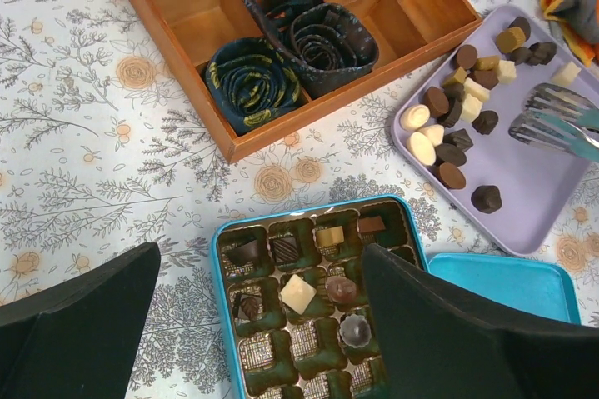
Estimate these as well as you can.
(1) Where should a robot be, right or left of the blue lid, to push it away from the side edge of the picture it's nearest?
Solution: Right
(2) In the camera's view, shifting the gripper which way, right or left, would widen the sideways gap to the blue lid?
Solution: Left
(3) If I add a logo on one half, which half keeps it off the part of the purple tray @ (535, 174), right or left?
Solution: Left
